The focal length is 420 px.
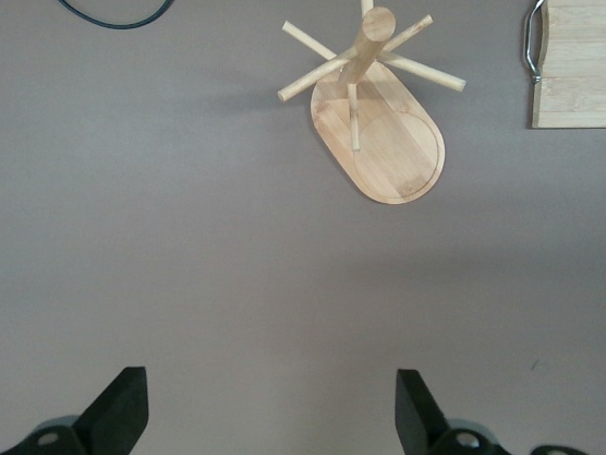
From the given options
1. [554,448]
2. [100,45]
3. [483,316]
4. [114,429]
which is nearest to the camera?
[554,448]

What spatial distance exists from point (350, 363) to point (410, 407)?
0.549 meters

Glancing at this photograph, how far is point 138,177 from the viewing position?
60.9cm

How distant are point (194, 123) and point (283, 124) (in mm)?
127

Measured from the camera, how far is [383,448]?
0.675 m

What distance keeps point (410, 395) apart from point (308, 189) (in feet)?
1.623

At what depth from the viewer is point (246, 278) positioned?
0.632 m

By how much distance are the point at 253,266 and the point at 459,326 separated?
1.071 ft

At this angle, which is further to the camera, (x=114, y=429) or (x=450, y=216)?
(x=450, y=216)

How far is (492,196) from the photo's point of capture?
0.614 m

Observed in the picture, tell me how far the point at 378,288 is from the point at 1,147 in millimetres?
587

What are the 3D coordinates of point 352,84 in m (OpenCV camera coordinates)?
(0.055, -0.159, 0.474)

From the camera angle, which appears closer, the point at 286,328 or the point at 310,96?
the point at 310,96

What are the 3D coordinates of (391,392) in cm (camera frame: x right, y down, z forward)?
(13.9, 25.9, 66.0)

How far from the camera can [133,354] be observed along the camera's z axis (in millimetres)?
650

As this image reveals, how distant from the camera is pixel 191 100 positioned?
23.35 inches

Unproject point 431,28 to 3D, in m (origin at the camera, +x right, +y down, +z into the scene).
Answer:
(0.175, -0.271, 0.580)

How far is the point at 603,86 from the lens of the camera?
575 millimetres

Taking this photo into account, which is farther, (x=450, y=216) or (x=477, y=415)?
(x=477, y=415)

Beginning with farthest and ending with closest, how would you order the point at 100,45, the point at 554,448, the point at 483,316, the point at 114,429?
1. the point at 483,316
2. the point at 100,45
3. the point at 114,429
4. the point at 554,448

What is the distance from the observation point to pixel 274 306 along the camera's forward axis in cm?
63.8

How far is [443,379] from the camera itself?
656 millimetres

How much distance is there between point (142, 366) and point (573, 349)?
67.1cm
